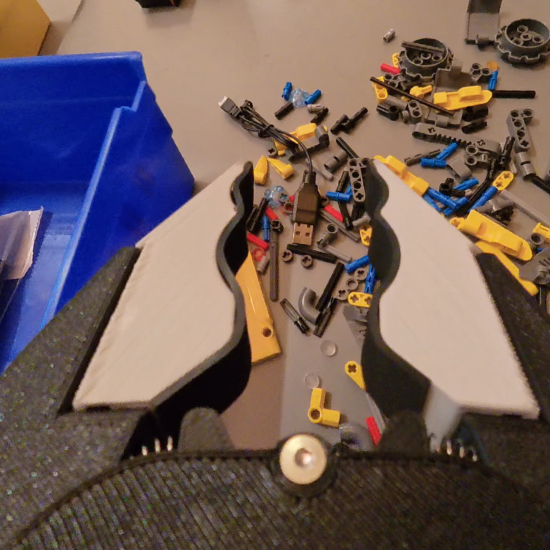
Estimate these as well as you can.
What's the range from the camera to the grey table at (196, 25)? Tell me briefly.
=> 13.1 in or so.
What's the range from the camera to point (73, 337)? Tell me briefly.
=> 3.1 in or so.
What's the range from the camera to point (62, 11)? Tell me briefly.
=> 18.3 in or so.
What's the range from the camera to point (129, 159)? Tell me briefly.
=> 7.4 in or so.
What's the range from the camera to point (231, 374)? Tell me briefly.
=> 3.0 in or so.
